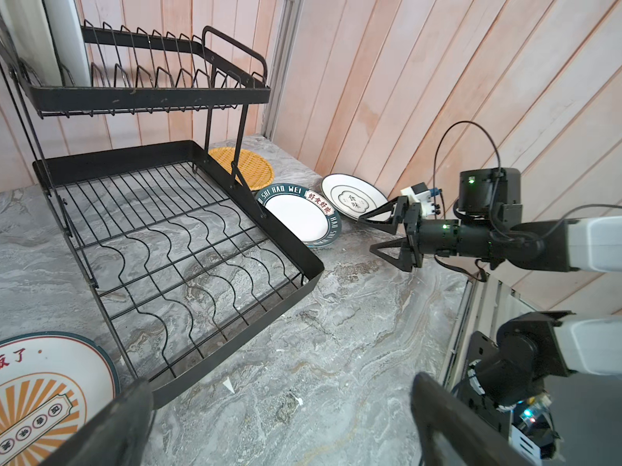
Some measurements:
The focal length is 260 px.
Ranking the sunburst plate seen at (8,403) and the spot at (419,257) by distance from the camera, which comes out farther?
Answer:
spot at (419,257)
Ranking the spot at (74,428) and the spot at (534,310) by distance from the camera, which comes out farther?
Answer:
spot at (534,310)
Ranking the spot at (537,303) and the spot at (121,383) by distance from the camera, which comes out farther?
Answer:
spot at (537,303)
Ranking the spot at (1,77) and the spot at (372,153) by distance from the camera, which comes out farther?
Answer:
spot at (372,153)
